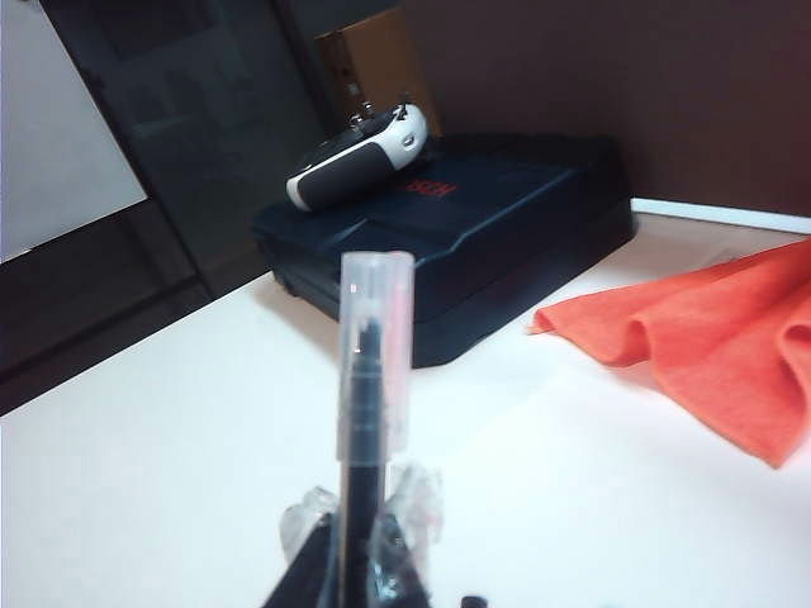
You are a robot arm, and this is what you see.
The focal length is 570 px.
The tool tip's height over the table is 185 millimetres.
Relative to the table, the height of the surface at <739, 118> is 97 millimetres.
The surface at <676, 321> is 36 millimetres above the table.
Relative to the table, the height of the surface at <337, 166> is 133 millimetres.
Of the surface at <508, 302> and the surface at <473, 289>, the surface at <473, 289> is higher.
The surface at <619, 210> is 31 millimetres above the table.
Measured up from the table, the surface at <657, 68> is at 140 millimetres.
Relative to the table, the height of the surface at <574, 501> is 0 millimetres.
